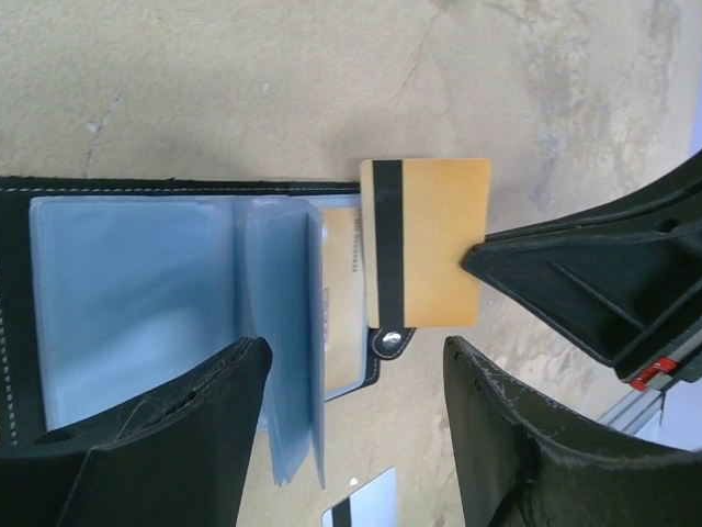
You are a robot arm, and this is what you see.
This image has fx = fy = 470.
Is the TCP nearer the gold credit card at (423, 194) or the black card holder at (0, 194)?
gold credit card
